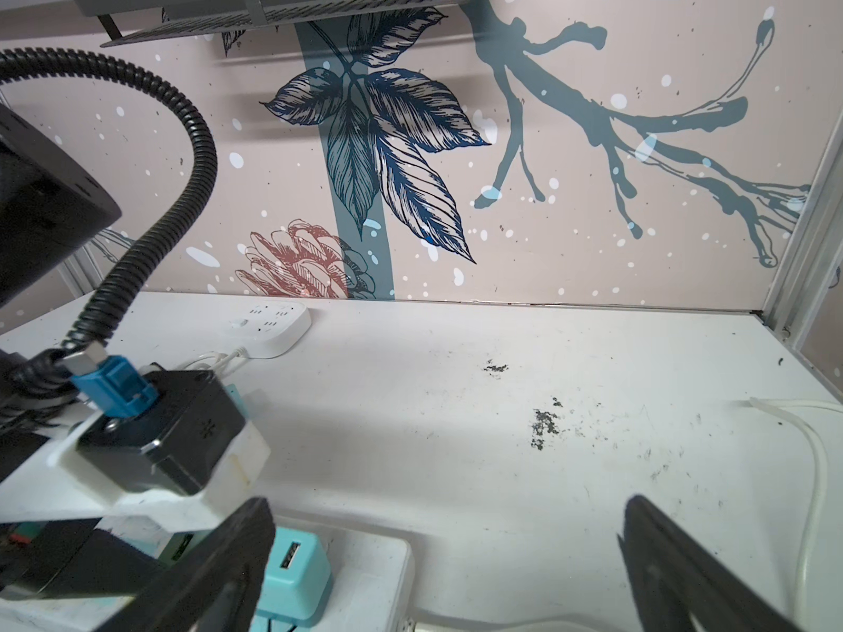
Operator: In the camera view, which side of the teal plug, left or right, faces away from the gripper?
A. right
B. left
Robot: B
Operator: For someone being photographed and looking back at this camera, is the white power strip on their right or left?
A. left
B. right
Robot: B
Operator: Which direction, left or right, would the teal plug travel in this view if relocated farther from the gripper on the same side?
A. left
B. right
Robot: A
Operator: Would turning the camera right swing it away from or toward the white power strip?
A. toward
B. away from
Robot: B
Operator: With one ping from a sonar on the camera, would it pick up the echo off the white power strip before the one off the teal plug?
A. no
B. yes
Robot: A
Operator: Relative to the white power strip, does the teal plug belong to the background or the foreground of the shot?
A. the background
B. the foreground
Robot: B
